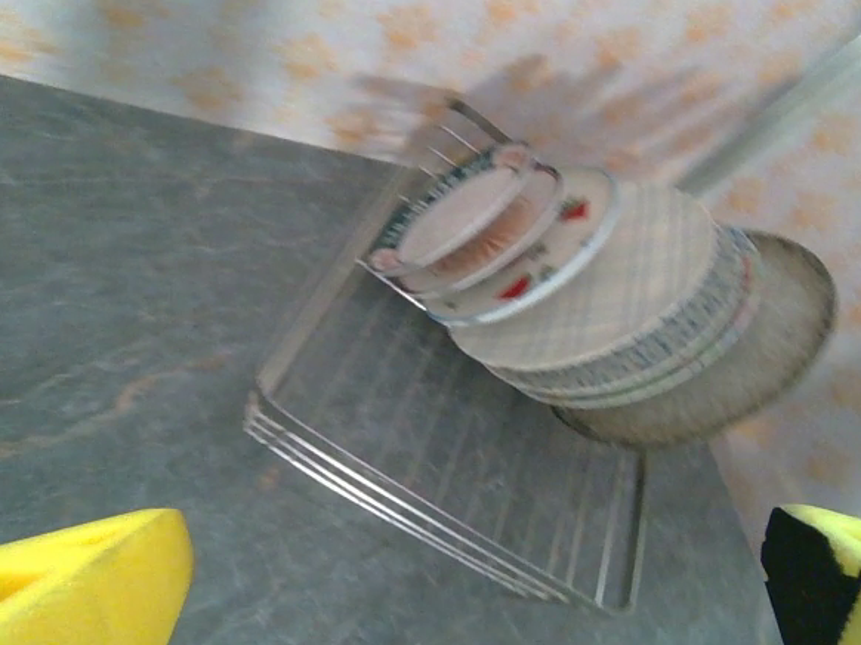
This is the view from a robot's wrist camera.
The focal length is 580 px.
Suppose a fan blew on the large plaid plate near column 622, row 281 from the side that faces the centre of the picture. Which way would it get pushed, left or right?
Right.
If you counted objects on each side of the photo's vertical midline, which side's count, right or left, would leave out the large plaid plate near column 622, row 281?
Left.
